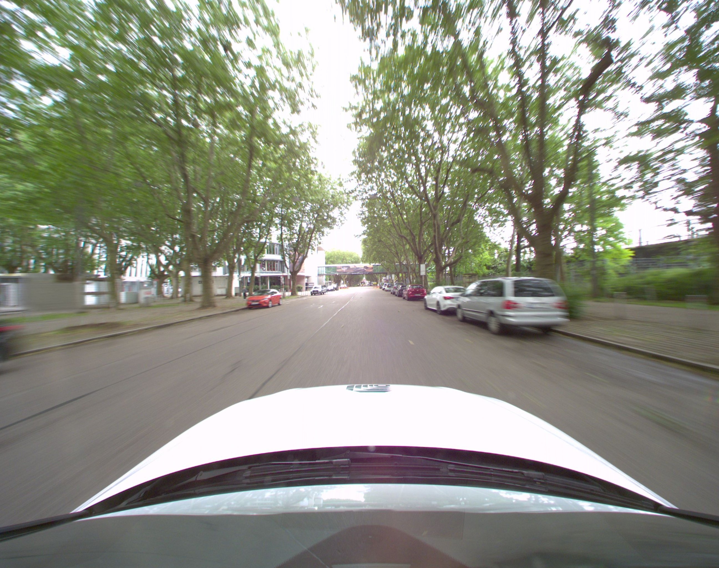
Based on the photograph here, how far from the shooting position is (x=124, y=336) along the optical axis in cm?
983

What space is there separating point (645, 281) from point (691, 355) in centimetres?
1542

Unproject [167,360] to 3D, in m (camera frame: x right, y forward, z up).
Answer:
(-4.34, 5.93, -1.69)

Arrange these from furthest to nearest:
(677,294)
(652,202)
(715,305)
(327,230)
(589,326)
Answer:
(327,230) > (652,202) > (677,294) > (715,305) > (589,326)

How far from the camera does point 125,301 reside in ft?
88.7

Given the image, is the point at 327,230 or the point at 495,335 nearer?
the point at 495,335

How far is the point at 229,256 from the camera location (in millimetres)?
33639

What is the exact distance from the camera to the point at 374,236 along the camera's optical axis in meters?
43.7

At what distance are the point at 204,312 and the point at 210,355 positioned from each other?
12.6 meters

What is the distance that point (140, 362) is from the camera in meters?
5.78

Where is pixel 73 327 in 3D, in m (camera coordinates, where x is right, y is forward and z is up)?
(-11.51, 10.66, -1.75)

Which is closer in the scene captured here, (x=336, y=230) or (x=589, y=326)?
(x=589, y=326)

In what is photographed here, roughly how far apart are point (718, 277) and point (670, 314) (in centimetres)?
371

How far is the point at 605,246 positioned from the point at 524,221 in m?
21.7

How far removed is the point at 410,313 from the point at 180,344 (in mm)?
9714

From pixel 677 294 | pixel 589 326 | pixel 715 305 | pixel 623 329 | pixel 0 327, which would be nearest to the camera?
pixel 0 327

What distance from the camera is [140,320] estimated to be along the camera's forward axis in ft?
44.5

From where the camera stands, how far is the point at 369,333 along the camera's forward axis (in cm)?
822

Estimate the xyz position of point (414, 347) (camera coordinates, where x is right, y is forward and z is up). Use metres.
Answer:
(1.20, 6.43, -1.54)

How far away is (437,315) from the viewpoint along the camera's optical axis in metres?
12.9

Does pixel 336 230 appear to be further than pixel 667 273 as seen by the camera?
Yes

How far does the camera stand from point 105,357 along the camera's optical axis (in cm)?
651

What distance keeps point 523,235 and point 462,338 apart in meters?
7.64
